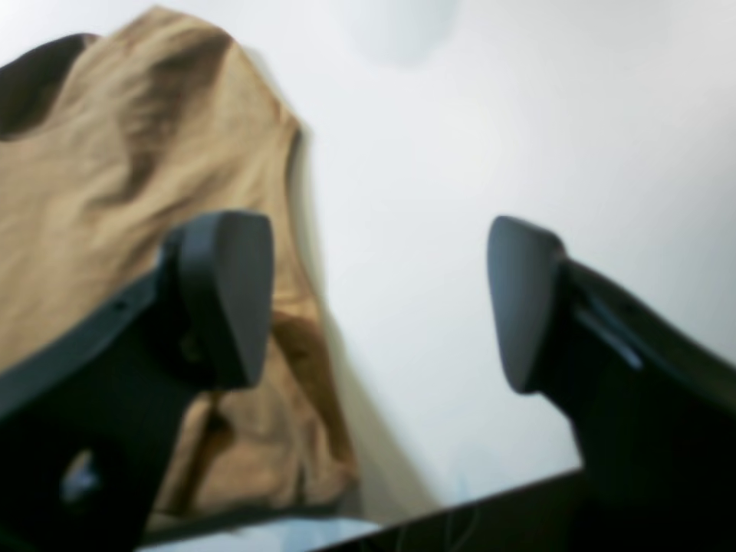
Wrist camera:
I need to know: is the spot at pixel column 67, row 160 nearer the camera than the spot at pixel column 333, row 367 is?
A) No
B) Yes
A) No
What's the depth of the spot at pixel column 730, row 278 in this frame?
A) 19.0cm
B) 37.3cm
A) 19.0cm
Find the depth of the spot at pixel column 468, row 436.
A) 18.8cm
B) 26.8cm
C) 38.2cm
A) 18.8cm
distance from camera to the spot at pixel column 287, row 396?
A) 12.2cm
B) 7.3cm
C) 4.3cm
D) 20.5cm
D) 20.5cm
Say how far the spot at pixel column 333, row 367 is from the spot at pixel column 730, row 278.
A) 29.8cm
B) 12.5cm
C) 19.3cm
D) 46.0cm
C) 19.3cm
From where this photo was taken, how far away is the spot at pixel column 302, row 487?
A) 9.2cm
B) 19.3cm
B) 19.3cm
